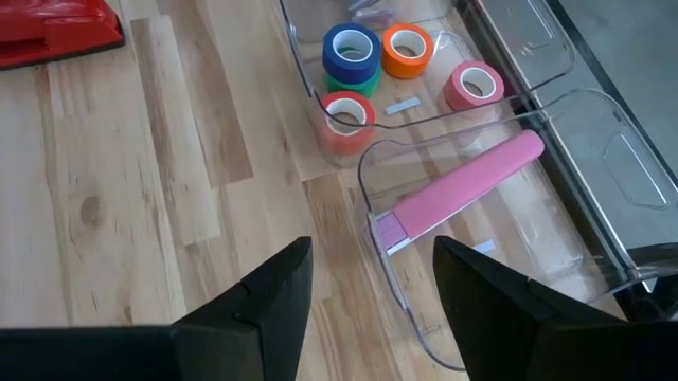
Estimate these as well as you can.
Q: To push the green roll near (366, 88) closer to the red stapler, which way in the camera image should the gripper shove it, right or left?
A: left
Q: In a mirrored, selfie-style preview of this shot, which way from the blue roll near (352, 40) is the red stapler: left or right?
A: right
